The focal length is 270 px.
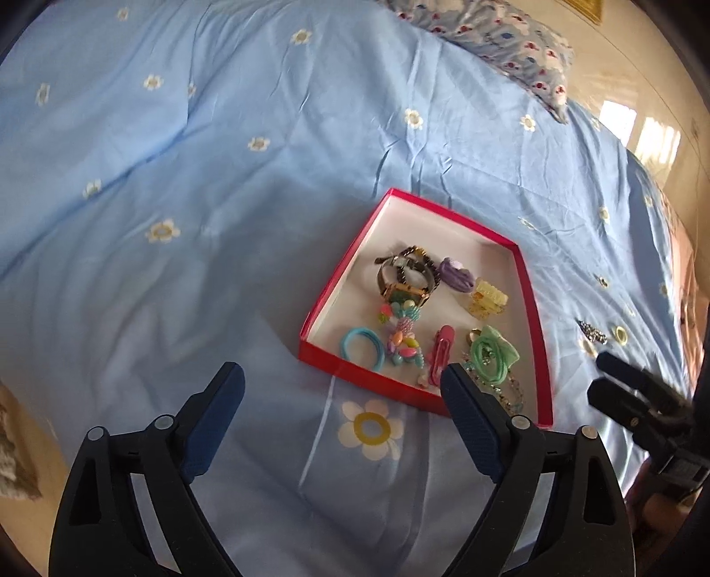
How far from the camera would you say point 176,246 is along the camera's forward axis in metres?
0.275

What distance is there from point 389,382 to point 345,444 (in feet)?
0.162

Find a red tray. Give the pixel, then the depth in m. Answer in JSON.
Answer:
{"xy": [530, 306], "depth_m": 0.258}

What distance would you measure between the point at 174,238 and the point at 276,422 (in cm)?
25.0

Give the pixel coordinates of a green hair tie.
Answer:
(491, 360)

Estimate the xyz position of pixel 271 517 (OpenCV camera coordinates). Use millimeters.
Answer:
(-45, 145, 128)

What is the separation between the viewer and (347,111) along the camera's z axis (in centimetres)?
48.1

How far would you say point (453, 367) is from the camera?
9.9cm

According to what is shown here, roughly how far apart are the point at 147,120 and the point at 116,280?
436 mm

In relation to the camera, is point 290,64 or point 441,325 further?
point 290,64

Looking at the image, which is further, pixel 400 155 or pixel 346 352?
pixel 400 155

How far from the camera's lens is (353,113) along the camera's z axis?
0.482 metres

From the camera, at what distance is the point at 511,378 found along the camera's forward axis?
7.97 inches

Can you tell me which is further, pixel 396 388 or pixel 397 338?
pixel 397 338

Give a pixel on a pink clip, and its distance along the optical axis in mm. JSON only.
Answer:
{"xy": [441, 351], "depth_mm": 206}

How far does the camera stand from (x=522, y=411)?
0.180 m

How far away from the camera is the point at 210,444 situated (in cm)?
6.9

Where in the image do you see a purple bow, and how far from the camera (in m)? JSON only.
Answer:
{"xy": [455, 274], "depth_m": 0.288}

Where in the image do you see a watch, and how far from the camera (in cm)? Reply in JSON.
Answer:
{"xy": [401, 290], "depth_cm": 23.1}

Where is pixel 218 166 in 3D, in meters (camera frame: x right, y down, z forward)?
(-0.223, -0.227, 0.424)

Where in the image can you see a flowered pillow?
[501, 42]

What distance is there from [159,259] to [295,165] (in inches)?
11.98

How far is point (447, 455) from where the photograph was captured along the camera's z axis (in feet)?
0.503
